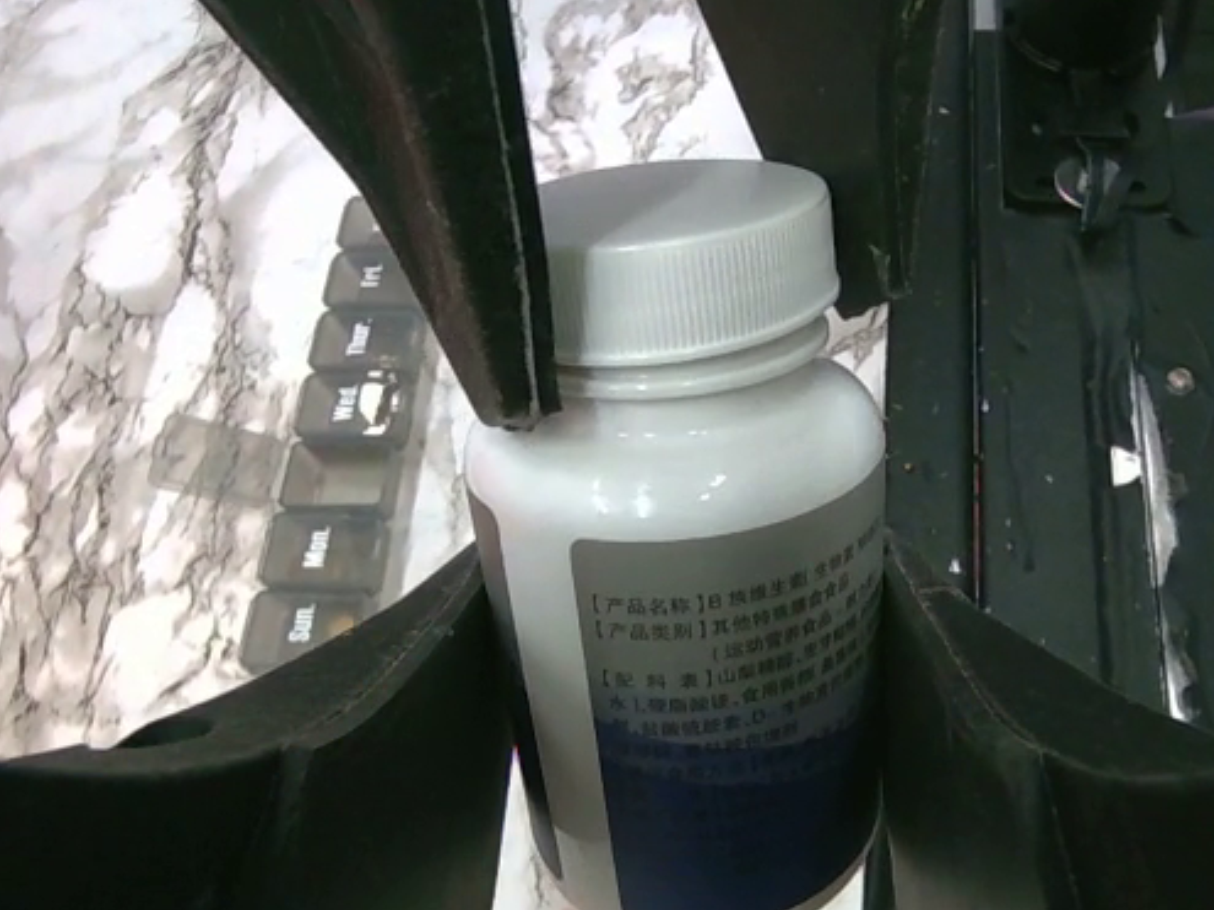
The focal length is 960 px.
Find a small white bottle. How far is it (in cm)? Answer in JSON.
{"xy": [678, 535], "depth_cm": 9.5}
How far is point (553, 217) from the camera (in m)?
0.10
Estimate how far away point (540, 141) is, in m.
0.44
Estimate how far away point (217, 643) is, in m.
0.34
